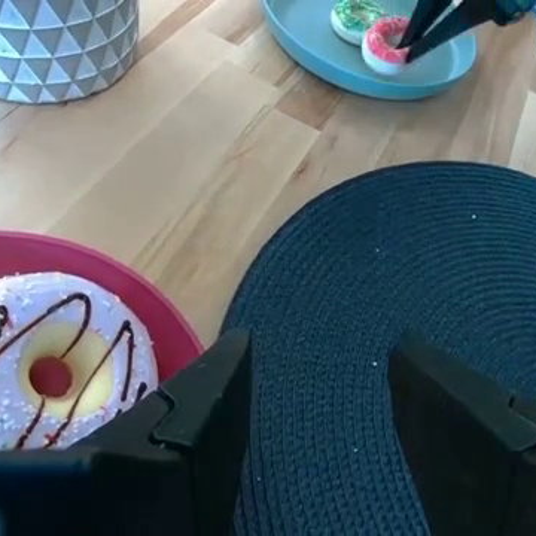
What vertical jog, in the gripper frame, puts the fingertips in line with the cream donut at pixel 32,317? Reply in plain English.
The gripper's vertical error to the cream donut at pixel 32,317, expressed in its own frame, is 0.8 in down.
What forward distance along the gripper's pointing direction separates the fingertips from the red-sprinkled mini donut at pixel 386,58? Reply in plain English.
Roughly 11.6 in ahead of the tips.
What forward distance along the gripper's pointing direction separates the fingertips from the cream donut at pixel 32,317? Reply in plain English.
Roughly 2.5 in ahead of the tips.
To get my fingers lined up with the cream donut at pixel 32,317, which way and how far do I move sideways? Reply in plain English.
4.1 in left to line up with the cream donut at pixel 32,317.
